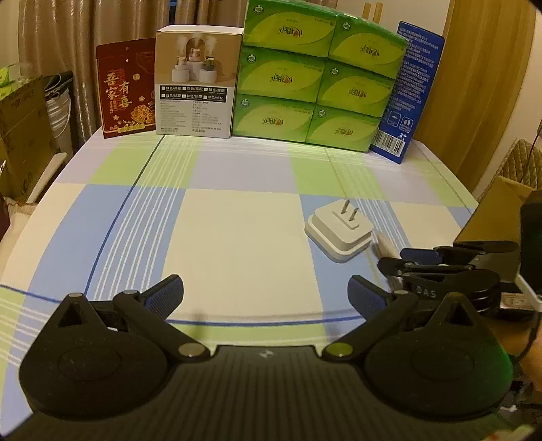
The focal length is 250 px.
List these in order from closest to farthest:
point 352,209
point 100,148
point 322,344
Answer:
1. point 322,344
2. point 352,209
3. point 100,148

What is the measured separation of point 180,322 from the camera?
186 mm

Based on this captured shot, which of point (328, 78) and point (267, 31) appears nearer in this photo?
point (267, 31)

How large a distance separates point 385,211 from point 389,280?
0.413ft

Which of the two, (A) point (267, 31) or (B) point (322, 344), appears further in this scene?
(A) point (267, 31)

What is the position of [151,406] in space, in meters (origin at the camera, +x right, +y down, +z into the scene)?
(-0.024, 0.040, 0.038)

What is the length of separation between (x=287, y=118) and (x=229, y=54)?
0.148m

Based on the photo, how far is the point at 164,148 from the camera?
0.369 metres

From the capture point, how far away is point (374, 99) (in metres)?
0.385

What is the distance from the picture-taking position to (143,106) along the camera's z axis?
0.364 meters

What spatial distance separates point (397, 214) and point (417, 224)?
3.5cm

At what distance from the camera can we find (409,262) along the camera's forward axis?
8.55 inches

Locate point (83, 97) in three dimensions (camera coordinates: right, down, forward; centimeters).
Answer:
(-98.9, -63.7, 99.1)

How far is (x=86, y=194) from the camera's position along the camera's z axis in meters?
0.269

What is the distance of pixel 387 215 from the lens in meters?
0.331

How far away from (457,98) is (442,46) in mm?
337

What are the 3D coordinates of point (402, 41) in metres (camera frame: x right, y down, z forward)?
(0.227, -0.289, 0.299)

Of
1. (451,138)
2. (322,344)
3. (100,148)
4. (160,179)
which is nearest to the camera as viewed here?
(322,344)

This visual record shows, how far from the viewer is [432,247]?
298 mm

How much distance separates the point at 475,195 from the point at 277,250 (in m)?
1.019

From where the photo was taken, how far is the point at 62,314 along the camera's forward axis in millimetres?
64

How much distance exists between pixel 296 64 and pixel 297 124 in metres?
0.109

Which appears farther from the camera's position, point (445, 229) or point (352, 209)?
point (445, 229)
